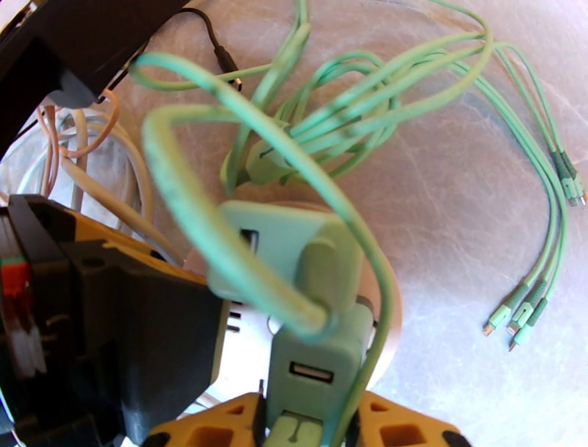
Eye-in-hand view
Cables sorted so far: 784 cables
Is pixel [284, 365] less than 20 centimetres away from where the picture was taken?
Yes.
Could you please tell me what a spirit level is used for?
A spirit level is used to check whether a surface is perfectly horizontal or vertical.
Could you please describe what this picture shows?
It shows a close-up of green USB chargers and matching multi-ended cables on a pale marbled surface, with black and orange gripper parts at the edges and some other cables on the left.
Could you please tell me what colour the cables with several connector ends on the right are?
Pale green
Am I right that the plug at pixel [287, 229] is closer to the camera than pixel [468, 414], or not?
Yes.
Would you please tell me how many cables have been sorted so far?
So far, 784 cables have been sorted.
